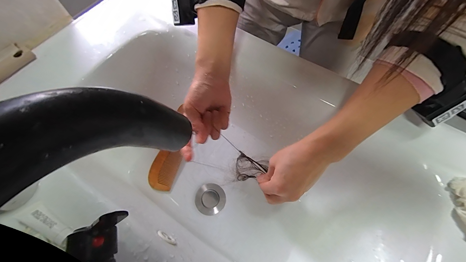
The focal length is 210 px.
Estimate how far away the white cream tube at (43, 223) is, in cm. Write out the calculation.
Edge pixels: (17, 213), (65, 245)
Real size ~ 6.8 cm
Size in pixels = sqrt((65 - 17)**2 + (245 - 213)**2) = 58 px
Depth = focal length * real size / size in pixels = 210 * 6.8 / 58 = 24.6 cm
